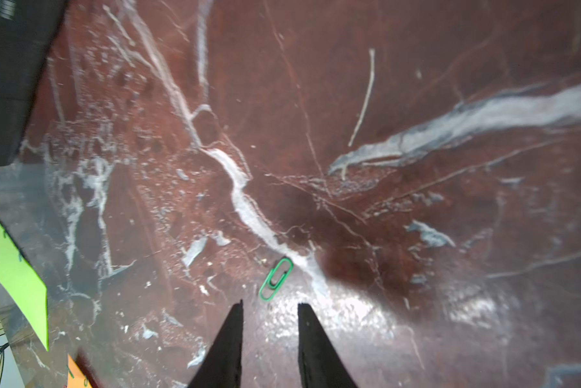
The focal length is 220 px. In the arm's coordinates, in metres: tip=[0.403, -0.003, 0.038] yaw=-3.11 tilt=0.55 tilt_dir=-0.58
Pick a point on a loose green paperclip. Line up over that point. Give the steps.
Loose green paperclip: at (276, 279)
Going straight down, the gripper lands at: (292, 284)
Offset right in the picture ≈ -0.009 m
Offset up in the picture ≈ 0.000 m
Picture right, in the arm's axes = (cos(yaw), sin(yaw)) = (cos(-3.11), sin(-3.11)) = (-1.000, -0.032)
Picture up, in the arm's axes = (-sin(yaw), cos(yaw)) = (0.032, -1.000)
Move = offset right * picture right + offset up * picture up = -0.009 * (-1.000, -0.032) + 0.000 * (0.032, -1.000) = (0.009, 0.000) m
New position = tip + move = (0.403, -0.003) + (0.009, 0.000) = (0.412, -0.003) m
Length of the move = sqrt(0.009^2 + 0.000^2) = 0.009 m
Lined up before moving (within 0.02 m)? 0.009 < 0.02, so yes
